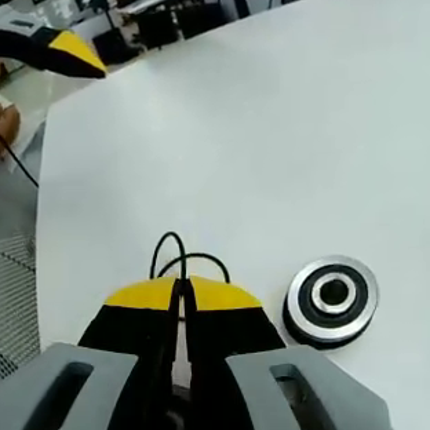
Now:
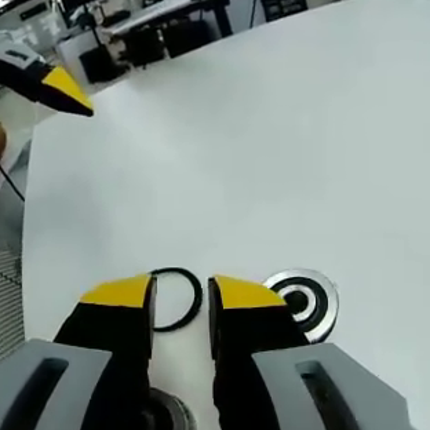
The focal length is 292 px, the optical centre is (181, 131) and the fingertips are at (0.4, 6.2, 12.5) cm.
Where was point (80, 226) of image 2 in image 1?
[97, 211]
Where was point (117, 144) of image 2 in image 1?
[134, 125]
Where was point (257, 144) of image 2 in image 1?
[280, 126]
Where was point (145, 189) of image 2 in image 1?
[165, 172]
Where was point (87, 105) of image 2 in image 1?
[98, 66]
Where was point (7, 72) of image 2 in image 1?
[12, 43]
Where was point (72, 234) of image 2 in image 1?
[89, 220]
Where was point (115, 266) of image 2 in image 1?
[136, 253]
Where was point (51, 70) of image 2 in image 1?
[59, 34]
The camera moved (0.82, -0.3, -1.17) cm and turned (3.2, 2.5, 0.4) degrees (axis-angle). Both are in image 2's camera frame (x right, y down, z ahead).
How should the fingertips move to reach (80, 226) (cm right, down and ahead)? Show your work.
Same point in image 1: (97, 211)
Lens distortion: too large to triangulate
Estimated depth ≈ 22.7 cm
Right of the camera ≈ -8.5 cm
Down from the camera ≈ 8.0 cm
Offset = (right, down, depth) - fingertips = (-8.5, 8.0, 22.7) - (0.4, 6.2, 12.5) = (-8.9, 1.8, 10.2) cm
Between the fingers? no
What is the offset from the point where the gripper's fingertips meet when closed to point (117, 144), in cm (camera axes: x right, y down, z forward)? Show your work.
Same point in image 1: (134, 125)
Lens distortion: small
Corrected for the turn = (134, 125) rotated by (-3.2, -2.5, -0.4) degrees = (121, 142)
Parallax in x = 121 - 117 = 4 px, too small to triangulate
Estimated depth ≈ 33.4 cm
Right of the camera = (x - centre x) × depth / focal length = (117 - 181) × 33.4 / 292 = -7.3 cm
Down from the camera = (y - centre y) × depth / focal length = (144 - 131) × 33.4 / 292 = 1.5 cm
Offset = (right, down, depth) - fingertips = (-7.3, 1.5, 33.4) - (0.4, 6.2, 12.5) = (-7.7, -4.7, 20.9) cm
Between the fingers? no
